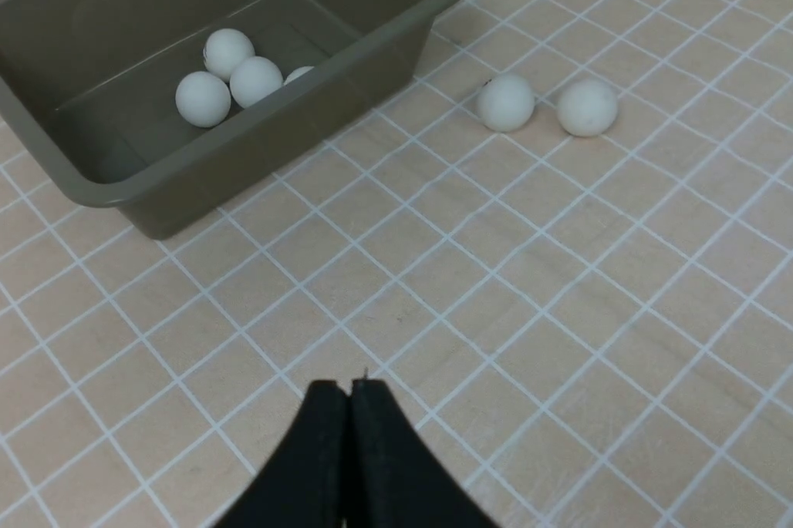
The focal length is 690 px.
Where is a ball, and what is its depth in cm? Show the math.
Location: (588, 101)
Opposite edges: (587, 79), (587, 136)
Span in pixels = 136 − 79 = 57 px
Physical span ≈ 3.9 cm
Depth = focal length × physical span / span in pixels = 690 × 3.9 / 57 = 47.2 cm
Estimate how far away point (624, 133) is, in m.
0.50
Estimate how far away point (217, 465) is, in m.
0.38
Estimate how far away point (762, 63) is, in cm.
53.4
